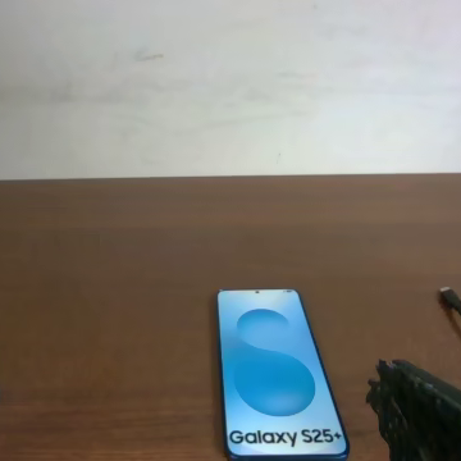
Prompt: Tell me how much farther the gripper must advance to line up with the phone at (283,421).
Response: About 11.6 centimetres

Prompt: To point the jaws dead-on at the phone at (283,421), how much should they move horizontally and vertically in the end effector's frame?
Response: 6.0 centimetres to the right, 15.6 centimetres down

